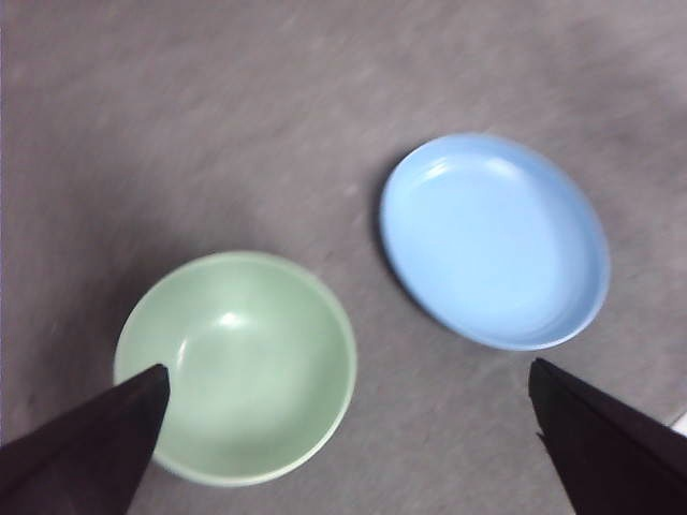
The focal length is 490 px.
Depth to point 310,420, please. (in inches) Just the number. 12.1
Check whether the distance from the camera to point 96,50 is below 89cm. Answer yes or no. Yes.
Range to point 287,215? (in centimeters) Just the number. 39.9
